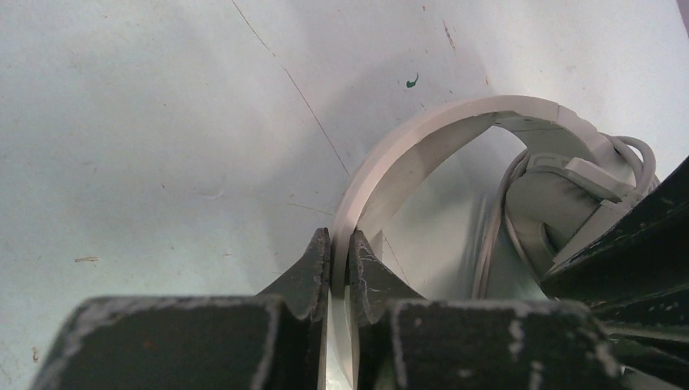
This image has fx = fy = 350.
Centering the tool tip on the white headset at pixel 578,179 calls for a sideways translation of 107mm to the right.
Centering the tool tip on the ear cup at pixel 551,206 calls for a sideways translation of 108mm to the right.
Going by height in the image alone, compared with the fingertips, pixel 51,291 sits lower.
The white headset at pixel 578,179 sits 157mm from the camera.
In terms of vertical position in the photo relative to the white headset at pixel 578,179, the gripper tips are further down.
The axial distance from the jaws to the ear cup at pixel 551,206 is 28mm.
